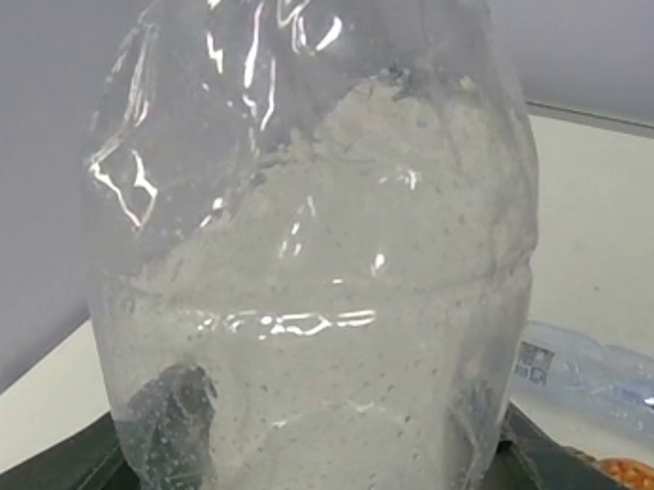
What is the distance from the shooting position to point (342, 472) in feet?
0.278

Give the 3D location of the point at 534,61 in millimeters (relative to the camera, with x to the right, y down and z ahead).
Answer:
(244, -215, 962)

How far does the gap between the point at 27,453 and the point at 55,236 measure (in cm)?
20.0

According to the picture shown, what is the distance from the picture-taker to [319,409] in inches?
3.25

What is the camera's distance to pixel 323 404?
0.083 meters

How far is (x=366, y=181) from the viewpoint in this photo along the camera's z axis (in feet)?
0.271

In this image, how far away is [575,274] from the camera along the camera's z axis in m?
0.702

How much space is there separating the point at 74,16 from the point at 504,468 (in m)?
0.709

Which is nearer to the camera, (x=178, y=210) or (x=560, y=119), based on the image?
(x=178, y=210)

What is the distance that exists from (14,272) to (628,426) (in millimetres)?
538

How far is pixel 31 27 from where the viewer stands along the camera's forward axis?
69.9cm

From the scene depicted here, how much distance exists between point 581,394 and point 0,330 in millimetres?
511

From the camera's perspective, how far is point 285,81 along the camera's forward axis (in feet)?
0.266

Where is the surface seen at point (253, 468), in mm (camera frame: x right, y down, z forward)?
(-8, 23, 83)

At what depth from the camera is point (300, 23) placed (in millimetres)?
82

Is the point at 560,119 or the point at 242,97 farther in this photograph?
the point at 560,119

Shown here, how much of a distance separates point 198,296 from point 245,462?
1.8cm

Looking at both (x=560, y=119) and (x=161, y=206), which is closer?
(x=161, y=206)

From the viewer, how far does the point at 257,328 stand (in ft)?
0.263

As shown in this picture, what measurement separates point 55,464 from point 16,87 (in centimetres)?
66.5

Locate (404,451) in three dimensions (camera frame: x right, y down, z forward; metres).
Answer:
(0.008, 0.022, 0.086)
